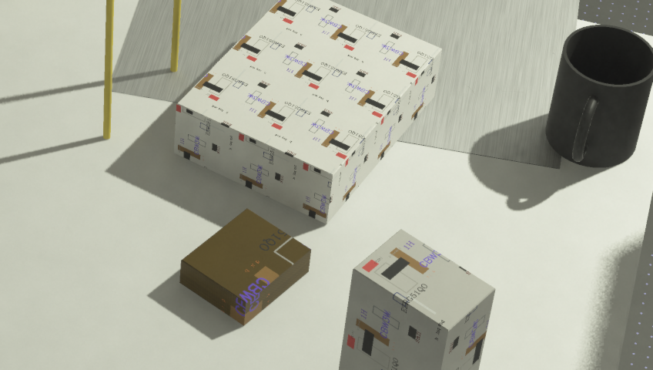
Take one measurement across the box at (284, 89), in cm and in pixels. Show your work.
Real size ≈ 18.0 cm
Edge pixels: (220, 60), (395, 141)
Size in pixels = √((395 − 220)² + (141 − 60)²) = 193 px
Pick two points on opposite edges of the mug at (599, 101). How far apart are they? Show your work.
Real size ≈ 13.4 cm
Edge pixels: (585, 166), (616, 26)
Size in pixels = √((616 − 585)² + (166 − 26)²) = 143 px
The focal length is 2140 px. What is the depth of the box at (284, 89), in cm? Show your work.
Depth = focal length × real size ÷ size in pixels = 2140 × 18.0 ÷ 193 = 199.6 cm
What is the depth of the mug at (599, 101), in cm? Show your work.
Depth = focal length × real size ÷ size in pixels = 2140 × 13.4 ÷ 143 = 200.5 cm
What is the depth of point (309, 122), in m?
1.935
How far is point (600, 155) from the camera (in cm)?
200.7
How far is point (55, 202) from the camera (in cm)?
192.3
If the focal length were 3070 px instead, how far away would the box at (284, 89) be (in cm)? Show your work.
Depth = focal length × real size ÷ size in pixels = 3070 × 18.0 ÷ 193 = 286.3 cm
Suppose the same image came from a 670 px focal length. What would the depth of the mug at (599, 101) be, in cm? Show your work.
Depth = focal length × real size ÷ size in pixels = 670 × 13.4 ÷ 143 = 62.8 cm
